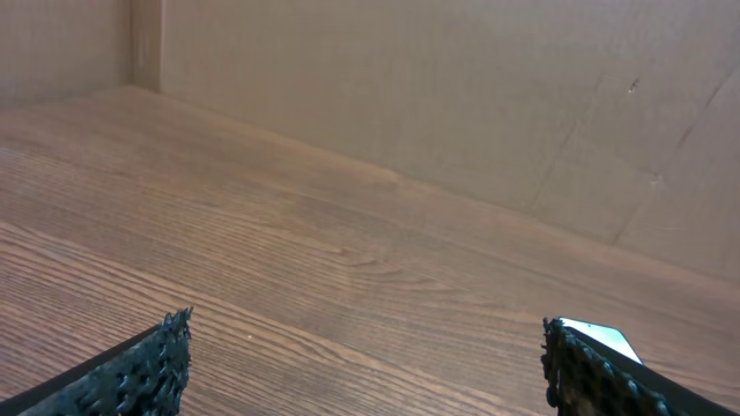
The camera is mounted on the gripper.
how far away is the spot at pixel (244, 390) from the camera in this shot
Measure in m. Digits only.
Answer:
0.249
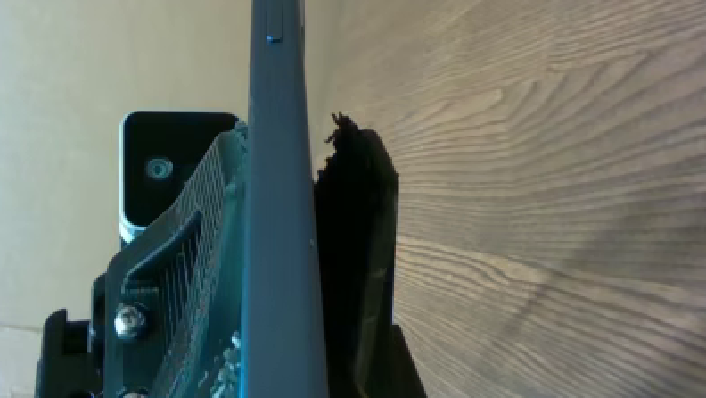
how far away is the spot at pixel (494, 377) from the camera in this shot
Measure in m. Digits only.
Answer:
0.389
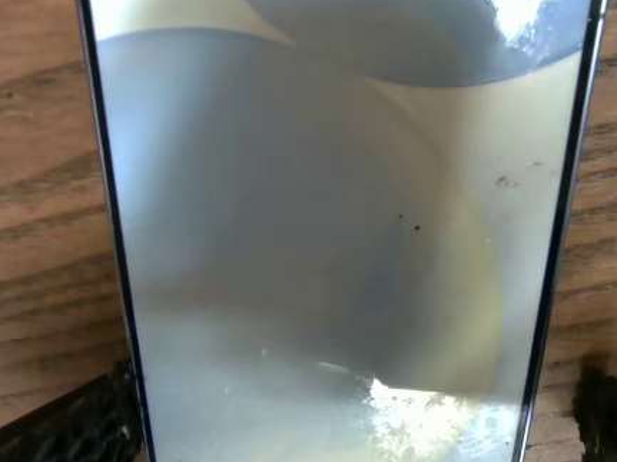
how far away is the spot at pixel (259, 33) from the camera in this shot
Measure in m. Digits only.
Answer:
0.071
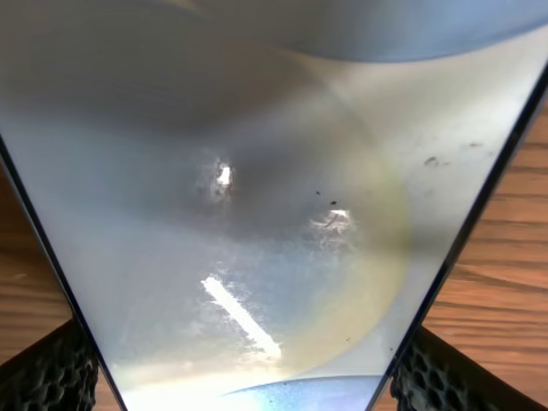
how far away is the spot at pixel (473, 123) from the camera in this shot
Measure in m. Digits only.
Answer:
0.063
